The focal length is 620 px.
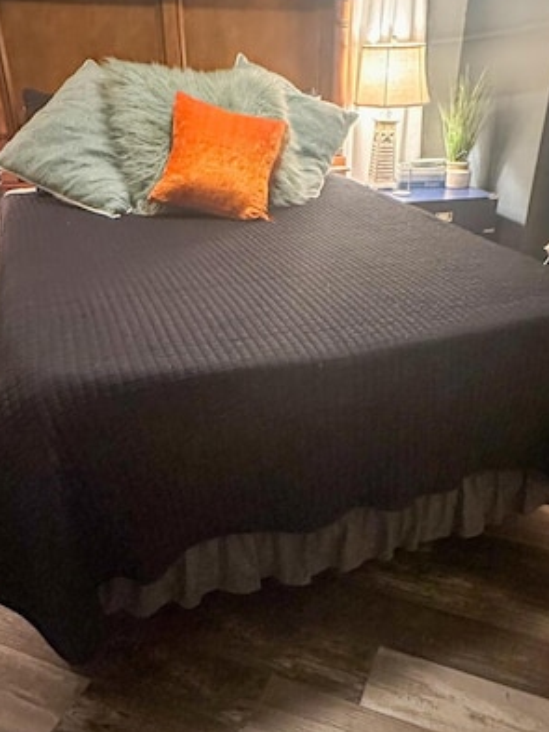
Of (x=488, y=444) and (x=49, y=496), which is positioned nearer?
(x=49, y=496)

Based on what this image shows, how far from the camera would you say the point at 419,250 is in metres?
1.76

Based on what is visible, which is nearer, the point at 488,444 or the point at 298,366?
the point at 298,366

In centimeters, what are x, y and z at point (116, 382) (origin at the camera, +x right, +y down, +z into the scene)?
(-29, 4, 115)

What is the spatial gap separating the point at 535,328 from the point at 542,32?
216 cm

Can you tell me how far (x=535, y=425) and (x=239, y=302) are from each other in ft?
2.59

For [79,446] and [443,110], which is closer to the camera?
[79,446]

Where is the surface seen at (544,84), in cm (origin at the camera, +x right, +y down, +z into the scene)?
(126, -128, 292)

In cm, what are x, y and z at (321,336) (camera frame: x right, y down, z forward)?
(10, -5, 130)

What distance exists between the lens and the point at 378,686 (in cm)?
133

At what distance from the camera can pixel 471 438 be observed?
1440 mm

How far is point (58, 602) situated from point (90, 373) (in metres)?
0.45

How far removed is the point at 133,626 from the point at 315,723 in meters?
0.51

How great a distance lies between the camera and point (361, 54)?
3093 mm

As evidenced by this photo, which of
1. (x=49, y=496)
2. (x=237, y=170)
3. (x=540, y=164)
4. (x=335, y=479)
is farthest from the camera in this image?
(x=540, y=164)

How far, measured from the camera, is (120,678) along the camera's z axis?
4.49ft

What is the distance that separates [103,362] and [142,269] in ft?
1.71

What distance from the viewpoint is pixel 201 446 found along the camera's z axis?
1.21 metres

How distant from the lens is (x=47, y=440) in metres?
1.12

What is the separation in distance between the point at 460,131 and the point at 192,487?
2670mm

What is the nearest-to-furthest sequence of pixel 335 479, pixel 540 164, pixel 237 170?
1. pixel 335 479
2. pixel 237 170
3. pixel 540 164

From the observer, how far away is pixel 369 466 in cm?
138

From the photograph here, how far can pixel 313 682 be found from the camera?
1340mm
